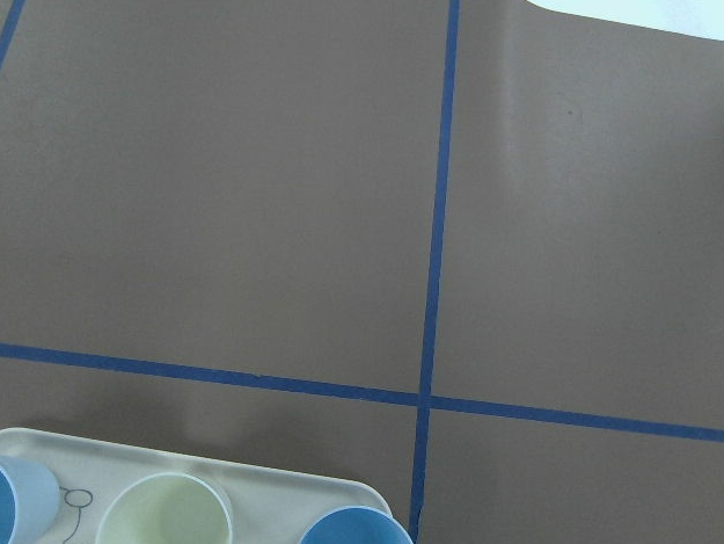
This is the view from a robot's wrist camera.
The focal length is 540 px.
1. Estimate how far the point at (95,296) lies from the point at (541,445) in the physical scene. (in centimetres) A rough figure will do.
approx 37 cm
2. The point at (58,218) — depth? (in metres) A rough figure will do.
Its depth is about 0.44 m.
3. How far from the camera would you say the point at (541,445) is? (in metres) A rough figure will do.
0.43 m.
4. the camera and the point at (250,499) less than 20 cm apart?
no
